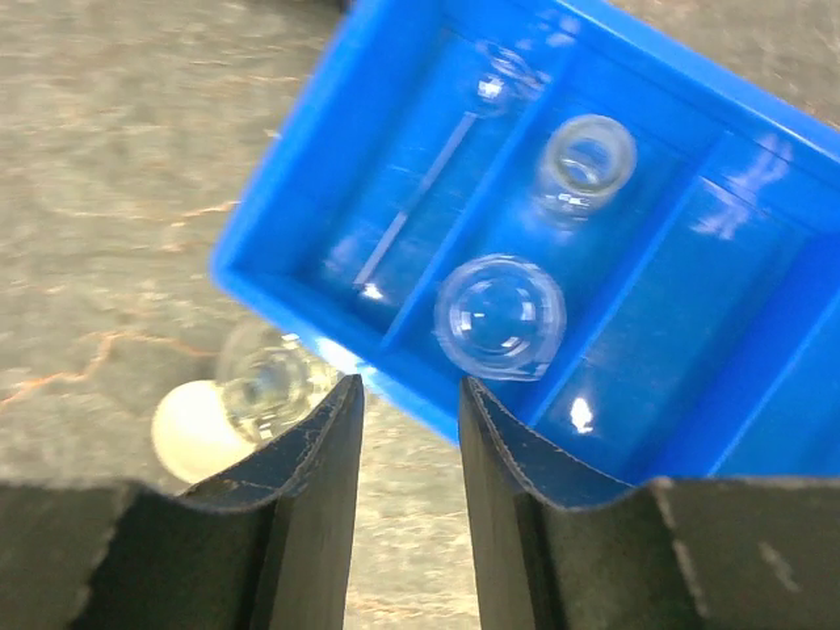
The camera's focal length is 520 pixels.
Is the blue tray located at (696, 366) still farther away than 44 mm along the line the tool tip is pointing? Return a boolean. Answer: True
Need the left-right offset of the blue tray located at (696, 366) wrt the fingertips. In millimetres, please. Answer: right: 163
